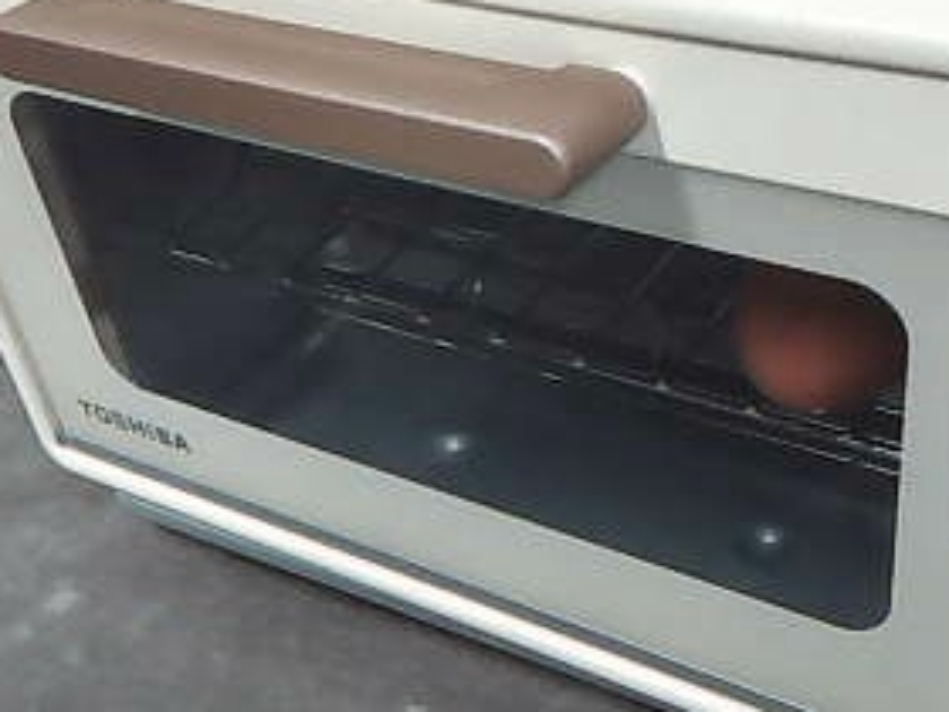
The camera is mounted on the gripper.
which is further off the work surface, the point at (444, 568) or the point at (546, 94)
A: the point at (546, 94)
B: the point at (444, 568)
A
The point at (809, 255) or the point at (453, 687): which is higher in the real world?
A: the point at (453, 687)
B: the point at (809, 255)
B
